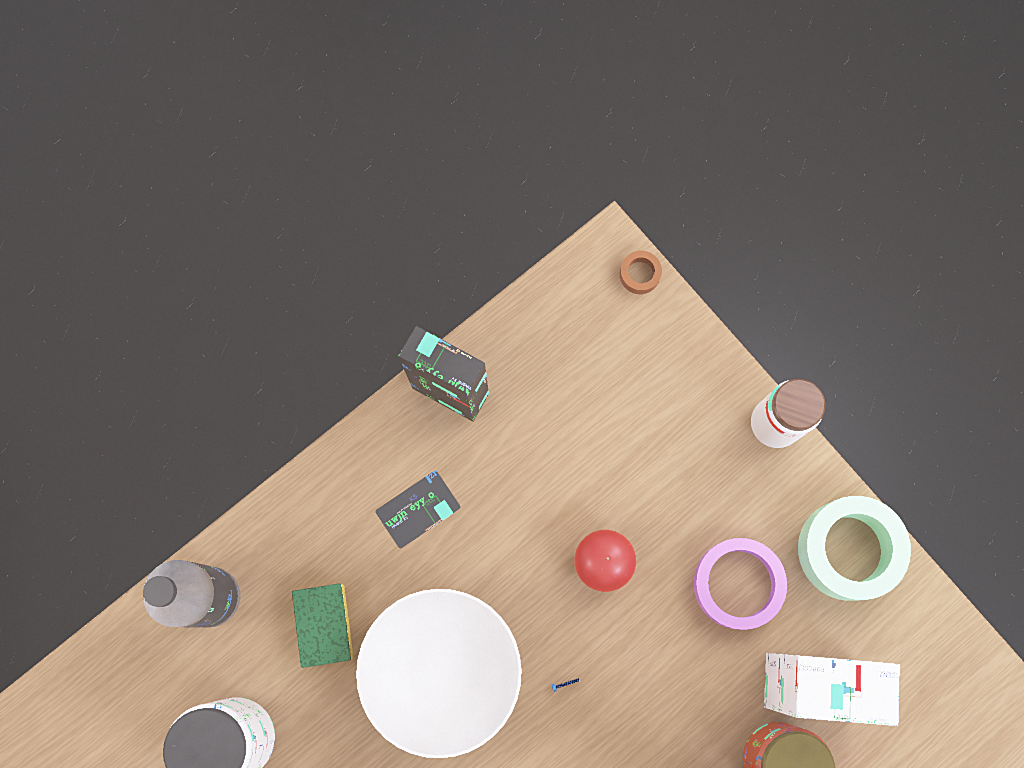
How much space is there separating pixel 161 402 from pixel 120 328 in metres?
0.17

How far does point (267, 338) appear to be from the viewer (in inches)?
97.53

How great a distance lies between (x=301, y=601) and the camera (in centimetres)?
142.0

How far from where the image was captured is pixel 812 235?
2511mm

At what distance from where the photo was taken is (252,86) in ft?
8.46

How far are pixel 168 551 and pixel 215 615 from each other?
109.1cm

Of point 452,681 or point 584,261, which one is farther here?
point 584,261

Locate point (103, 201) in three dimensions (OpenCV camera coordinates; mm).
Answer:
(-820, -367, 2533)

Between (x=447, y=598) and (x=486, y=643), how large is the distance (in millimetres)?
71

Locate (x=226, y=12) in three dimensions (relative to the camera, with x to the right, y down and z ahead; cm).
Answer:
(-59.1, -76.9, 261.1)

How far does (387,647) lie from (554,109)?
1.45m

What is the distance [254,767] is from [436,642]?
0.784ft

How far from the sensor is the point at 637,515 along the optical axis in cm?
146.5

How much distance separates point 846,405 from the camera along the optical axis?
2.44m

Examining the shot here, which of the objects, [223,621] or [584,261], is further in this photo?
[584,261]

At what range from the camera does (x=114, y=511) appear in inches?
95.03

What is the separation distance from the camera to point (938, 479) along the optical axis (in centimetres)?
241.6

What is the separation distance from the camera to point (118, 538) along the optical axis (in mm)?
2404

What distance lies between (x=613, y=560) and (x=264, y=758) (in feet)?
1.44

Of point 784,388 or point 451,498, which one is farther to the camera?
point 451,498

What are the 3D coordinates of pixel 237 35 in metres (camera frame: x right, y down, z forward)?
(-0.566, -0.719, 2.601)
